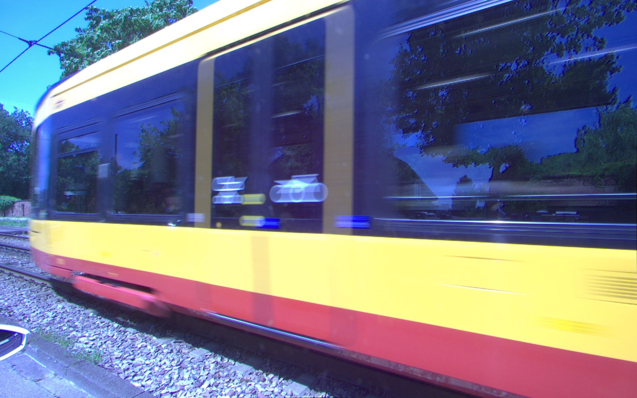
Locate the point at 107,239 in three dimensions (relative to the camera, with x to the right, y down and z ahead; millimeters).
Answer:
(-2651, 411, 4081)

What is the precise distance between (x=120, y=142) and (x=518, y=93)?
8.08 m

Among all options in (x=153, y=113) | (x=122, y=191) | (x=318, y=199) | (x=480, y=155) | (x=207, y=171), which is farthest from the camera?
(x=122, y=191)

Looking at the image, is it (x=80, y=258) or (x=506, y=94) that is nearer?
(x=506, y=94)

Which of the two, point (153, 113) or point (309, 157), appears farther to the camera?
point (153, 113)

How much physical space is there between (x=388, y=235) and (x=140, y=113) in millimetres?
3266

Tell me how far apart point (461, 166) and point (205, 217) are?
2249 millimetres

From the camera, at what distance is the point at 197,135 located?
3.57 metres

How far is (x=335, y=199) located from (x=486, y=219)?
3.27 feet

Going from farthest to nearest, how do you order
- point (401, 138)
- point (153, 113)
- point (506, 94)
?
point (401, 138) → point (153, 113) → point (506, 94)

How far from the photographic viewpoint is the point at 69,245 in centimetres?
472

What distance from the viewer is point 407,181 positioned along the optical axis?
2354mm

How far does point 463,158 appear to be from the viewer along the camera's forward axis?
6.35 feet

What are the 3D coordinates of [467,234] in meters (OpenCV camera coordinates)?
(0.83, 0.16, 1.81)

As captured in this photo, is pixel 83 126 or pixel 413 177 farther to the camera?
pixel 83 126

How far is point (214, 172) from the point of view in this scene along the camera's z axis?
302 cm

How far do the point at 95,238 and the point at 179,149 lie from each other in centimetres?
199

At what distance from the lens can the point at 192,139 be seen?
3.53m

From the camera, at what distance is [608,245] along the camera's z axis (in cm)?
152

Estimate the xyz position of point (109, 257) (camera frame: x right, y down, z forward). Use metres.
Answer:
(-2.61, 0.63, 4.06)

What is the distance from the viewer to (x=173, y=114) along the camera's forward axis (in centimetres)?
339

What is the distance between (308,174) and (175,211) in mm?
1627

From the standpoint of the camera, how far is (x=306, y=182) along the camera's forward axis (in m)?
2.45
